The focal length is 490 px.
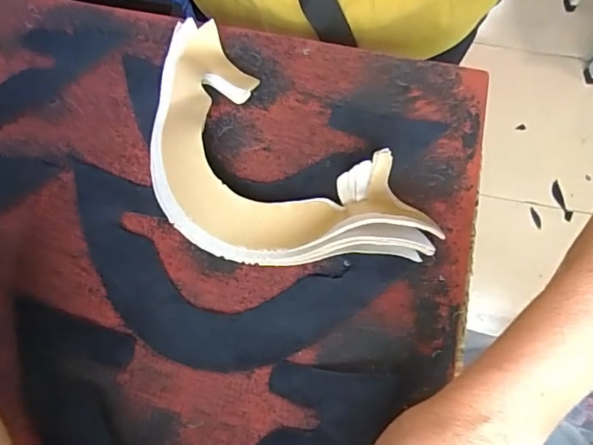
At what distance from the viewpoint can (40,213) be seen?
0.368m

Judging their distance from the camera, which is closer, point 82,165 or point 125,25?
point 82,165

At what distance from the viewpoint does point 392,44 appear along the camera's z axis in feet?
1.596

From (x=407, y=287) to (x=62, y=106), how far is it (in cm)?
31.2

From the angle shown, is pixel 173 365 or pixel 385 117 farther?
pixel 385 117

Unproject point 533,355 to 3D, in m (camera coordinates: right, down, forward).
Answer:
(0.115, 0.065, 0.237)

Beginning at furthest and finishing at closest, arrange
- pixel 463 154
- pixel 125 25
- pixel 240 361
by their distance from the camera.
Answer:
pixel 125 25, pixel 463 154, pixel 240 361

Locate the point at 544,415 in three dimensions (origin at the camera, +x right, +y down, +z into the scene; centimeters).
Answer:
(12.1, 9.4, 23.8)

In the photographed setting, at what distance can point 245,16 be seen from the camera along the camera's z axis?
20.19 inches

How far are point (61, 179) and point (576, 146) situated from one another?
4.303 ft

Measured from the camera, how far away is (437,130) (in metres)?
0.386

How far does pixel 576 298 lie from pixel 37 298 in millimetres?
332

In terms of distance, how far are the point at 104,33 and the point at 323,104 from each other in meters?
0.207

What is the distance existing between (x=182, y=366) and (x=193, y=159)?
146 mm

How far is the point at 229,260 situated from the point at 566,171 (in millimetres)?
1182

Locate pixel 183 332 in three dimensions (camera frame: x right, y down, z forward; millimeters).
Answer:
(-76, 74, 329)

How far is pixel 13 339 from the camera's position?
32.8 centimetres

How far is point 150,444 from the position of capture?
0.305 metres

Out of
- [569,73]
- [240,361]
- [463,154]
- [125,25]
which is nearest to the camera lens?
[240,361]

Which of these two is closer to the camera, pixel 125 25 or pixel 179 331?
pixel 179 331

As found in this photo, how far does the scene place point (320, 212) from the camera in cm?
35.3

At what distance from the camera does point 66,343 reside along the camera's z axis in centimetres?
32.6

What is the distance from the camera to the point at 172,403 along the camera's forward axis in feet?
1.033
